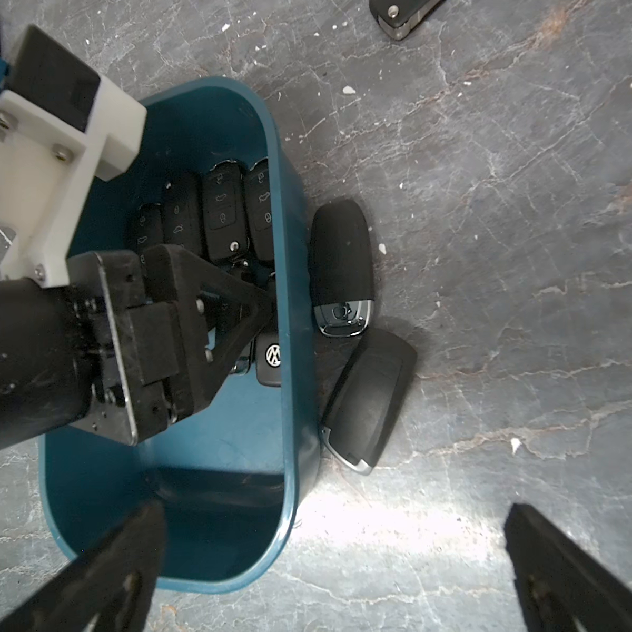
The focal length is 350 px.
You're looking through the wrist camera. How would you move to aim straight at the black car key @ (x=227, y=240) in centimeters? Round it.
Answer:
Left: 8 cm, then up: 3 cm
You're looking through the wrist camera. How would you move to aim straight at the fob @ (x=339, y=233) in centimeters? Round it.
Answer:
Left: 0 cm, then up: 3 cm
Fingertips to the dark teal storage box @ (x=230, y=466): how far in centimeters? Round it.
Answer:
17 cm
